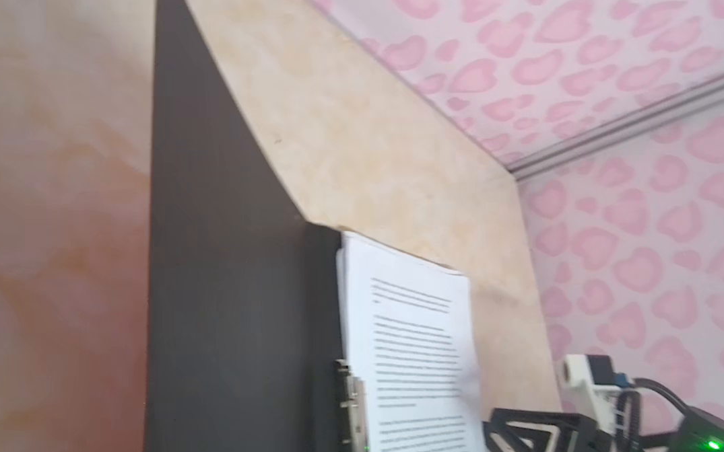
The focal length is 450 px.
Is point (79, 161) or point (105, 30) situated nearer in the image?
point (79, 161)

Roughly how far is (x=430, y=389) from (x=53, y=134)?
0.364 meters

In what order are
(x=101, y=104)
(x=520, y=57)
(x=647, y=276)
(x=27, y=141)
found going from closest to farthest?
(x=27, y=141)
(x=101, y=104)
(x=520, y=57)
(x=647, y=276)

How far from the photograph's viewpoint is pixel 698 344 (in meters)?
0.697

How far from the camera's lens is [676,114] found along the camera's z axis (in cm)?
76.0

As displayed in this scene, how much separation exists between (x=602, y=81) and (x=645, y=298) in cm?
33.8

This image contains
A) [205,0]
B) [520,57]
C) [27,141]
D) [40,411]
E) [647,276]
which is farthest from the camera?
[647,276]

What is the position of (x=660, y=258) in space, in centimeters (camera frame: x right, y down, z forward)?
(49.0, 5.2, 75.1)

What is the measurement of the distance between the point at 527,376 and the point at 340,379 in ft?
1.383

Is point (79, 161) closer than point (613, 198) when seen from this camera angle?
Yes

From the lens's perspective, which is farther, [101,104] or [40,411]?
[101,104]

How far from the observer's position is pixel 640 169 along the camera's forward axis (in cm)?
79.6

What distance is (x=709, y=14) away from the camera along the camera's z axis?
608mm

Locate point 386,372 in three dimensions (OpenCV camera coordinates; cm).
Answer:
(2.0, 12.1, 39.2)

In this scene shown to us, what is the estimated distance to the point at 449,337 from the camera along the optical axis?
19.63 inches

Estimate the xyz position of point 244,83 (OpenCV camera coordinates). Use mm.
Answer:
(-95, -106, 365)

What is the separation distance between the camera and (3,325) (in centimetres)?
19.7

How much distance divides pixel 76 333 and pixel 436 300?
0.362m

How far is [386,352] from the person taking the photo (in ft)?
1.321

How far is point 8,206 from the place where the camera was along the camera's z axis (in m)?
0.213

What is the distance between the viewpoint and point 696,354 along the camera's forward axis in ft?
2.282

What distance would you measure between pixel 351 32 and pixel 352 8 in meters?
0.033

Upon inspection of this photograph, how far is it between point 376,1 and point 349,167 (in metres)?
0.208
